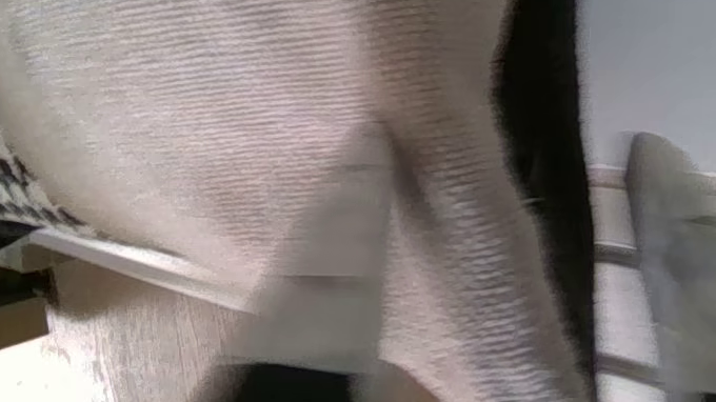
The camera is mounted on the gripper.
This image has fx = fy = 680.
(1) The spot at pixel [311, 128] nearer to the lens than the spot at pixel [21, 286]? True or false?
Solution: true
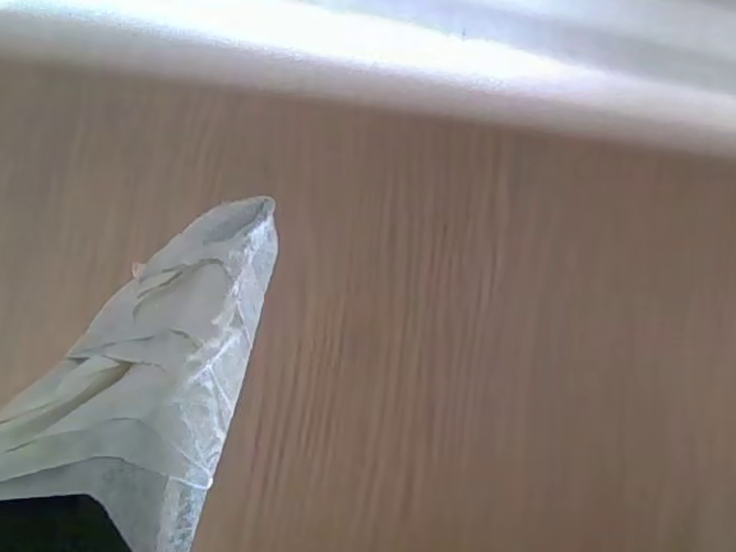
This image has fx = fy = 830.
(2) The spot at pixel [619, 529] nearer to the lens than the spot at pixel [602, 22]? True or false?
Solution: false
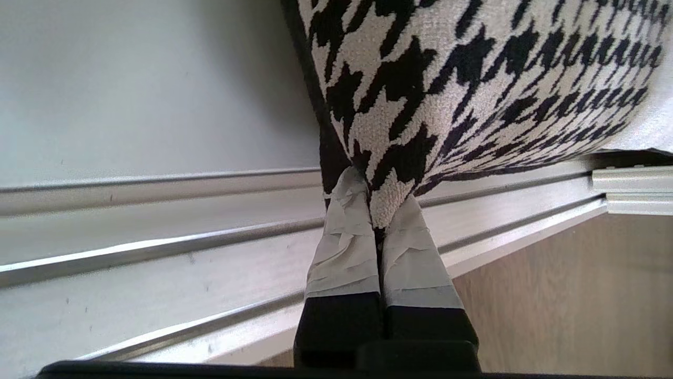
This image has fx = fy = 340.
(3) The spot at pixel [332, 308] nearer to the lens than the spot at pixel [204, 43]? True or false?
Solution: true
